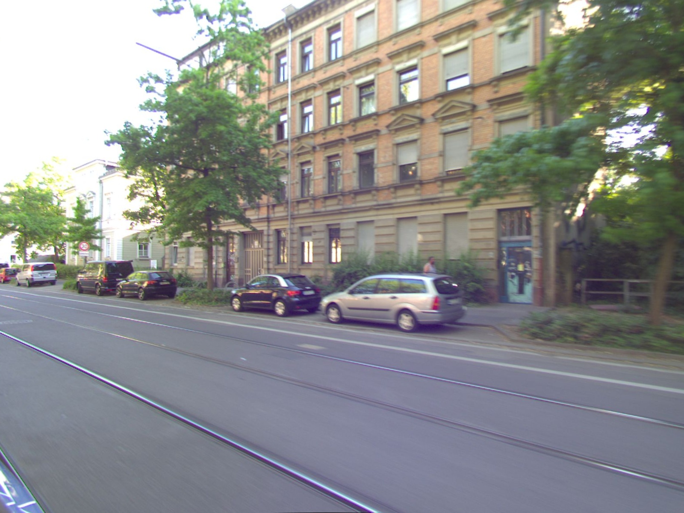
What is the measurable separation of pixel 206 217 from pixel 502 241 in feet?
40.9

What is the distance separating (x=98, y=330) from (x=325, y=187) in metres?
13.9

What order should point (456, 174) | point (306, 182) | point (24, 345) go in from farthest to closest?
point (306, 182), point (456, 174), point (24, 345)

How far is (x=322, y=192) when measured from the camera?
22.2 m

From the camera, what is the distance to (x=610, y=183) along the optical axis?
9524mm

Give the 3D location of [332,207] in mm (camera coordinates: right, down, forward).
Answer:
(-495, -2422, 21770)

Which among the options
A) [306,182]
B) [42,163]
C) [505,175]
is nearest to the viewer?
[505,175]

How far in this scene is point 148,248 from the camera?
41165 millimetres

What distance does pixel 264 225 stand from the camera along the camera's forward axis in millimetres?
25015

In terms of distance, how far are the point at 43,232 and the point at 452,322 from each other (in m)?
43.6

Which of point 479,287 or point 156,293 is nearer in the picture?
point 479,287

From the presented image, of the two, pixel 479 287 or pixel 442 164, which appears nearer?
pixel 479 287

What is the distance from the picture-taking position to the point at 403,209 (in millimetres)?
19058

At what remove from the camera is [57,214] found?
4784cm

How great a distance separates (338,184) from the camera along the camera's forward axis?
22243 mm

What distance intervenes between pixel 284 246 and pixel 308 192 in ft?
11.1

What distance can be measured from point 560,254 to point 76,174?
47150mm

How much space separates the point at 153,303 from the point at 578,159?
746 inches

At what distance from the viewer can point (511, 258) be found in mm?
16320

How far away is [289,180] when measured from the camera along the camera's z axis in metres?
24.0

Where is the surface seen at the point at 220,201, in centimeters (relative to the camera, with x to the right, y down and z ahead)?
(-470, -208, 1644)

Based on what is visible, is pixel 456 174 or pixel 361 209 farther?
pixel 361 209

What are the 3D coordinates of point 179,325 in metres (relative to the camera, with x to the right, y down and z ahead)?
(-4.44, 1.83, 11.55)
